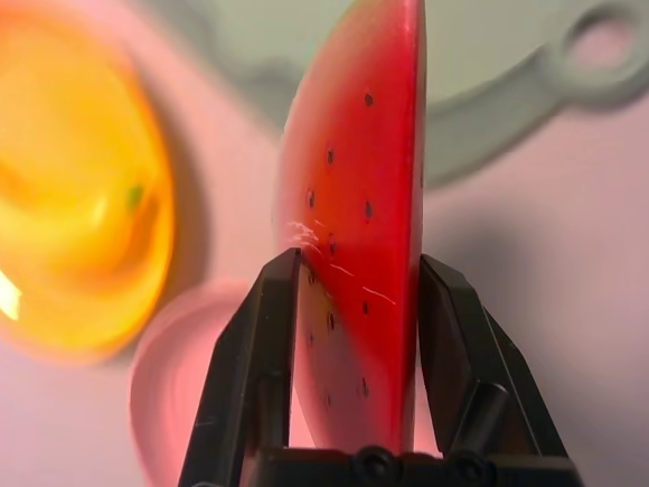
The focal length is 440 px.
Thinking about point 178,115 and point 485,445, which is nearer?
point 485,445

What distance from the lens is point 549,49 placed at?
0.502 ft

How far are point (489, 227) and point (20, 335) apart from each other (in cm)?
30.4

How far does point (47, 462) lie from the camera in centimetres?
31.8

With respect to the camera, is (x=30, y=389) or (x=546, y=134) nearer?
(x=546, y=134)

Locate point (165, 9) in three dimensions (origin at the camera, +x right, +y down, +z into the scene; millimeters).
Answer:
(-74, -109, 204)

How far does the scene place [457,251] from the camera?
0.591 ft

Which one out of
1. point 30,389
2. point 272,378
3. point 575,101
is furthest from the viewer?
point 30,389

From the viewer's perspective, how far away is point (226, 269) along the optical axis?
0.227 m

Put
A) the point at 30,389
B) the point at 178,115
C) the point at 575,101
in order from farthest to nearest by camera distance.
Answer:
the point at 30,389
the point at 178,115
the point at 575,101

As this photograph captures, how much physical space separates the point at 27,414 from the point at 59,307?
10.2 cm

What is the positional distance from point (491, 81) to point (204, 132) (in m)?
0.129

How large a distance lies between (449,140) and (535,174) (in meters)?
0.034

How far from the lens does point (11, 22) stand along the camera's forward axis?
235 millimetres

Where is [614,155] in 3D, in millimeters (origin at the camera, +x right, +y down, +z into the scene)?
(101, -31, 153)

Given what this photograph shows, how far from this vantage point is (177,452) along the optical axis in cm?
26.9

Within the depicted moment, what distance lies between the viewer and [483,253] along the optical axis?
0.579 ft

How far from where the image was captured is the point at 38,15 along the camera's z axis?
228mm

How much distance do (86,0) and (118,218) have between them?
0.359 ft

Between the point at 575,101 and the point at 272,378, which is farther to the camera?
the point at 575,101

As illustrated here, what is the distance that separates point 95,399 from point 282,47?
24.3cm

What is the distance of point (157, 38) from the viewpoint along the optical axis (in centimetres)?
20.9

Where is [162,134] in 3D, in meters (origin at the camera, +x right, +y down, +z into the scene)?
(-0.081, -0.054, 0.220)
